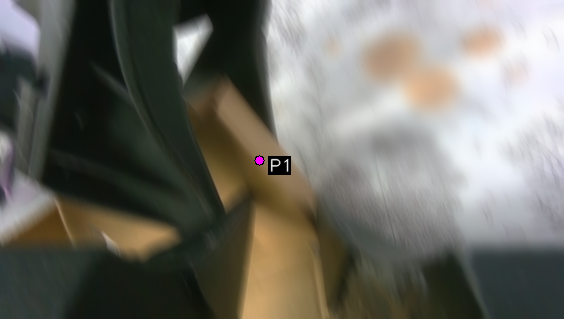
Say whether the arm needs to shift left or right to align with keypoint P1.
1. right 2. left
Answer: 2. left
